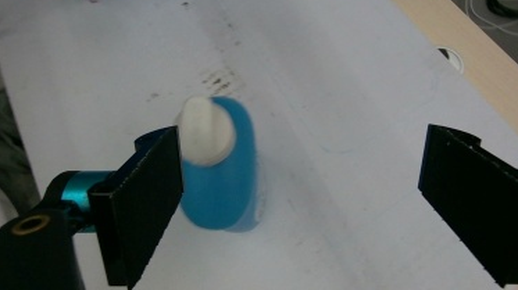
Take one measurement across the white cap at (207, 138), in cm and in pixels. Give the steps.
Physical span ≈ 3.6 cm
Endpoints: (201, 97), (211, 165)
Span in the image = √((211 − 201)² + (165 − 97)²) = 69 px
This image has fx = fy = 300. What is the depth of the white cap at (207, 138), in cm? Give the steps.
Depth = focal length × physical span ÷ span in the image = 300 × 3.6 ÷ 69 = 15.7 cm
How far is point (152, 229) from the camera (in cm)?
7.9
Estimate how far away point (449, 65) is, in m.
0.380
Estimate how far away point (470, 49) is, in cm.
41.1
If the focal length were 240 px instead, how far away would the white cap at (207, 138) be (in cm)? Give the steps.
Depth = focal length × physical span ÷ span in the image = 240 × 3.6 ÷ 69 = 12.5 cm
